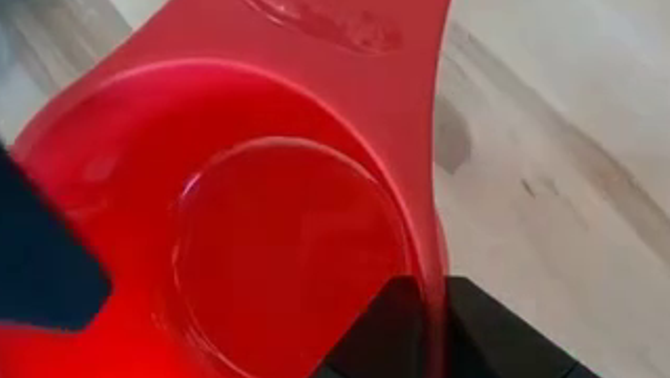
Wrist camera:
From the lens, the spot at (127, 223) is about 132 mm away.
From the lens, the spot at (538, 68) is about 216 mm away.
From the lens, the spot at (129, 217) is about 132 mm away.
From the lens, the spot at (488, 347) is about 79 mm away.
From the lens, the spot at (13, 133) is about 316 mm away.
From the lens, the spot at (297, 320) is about 135 mm away.
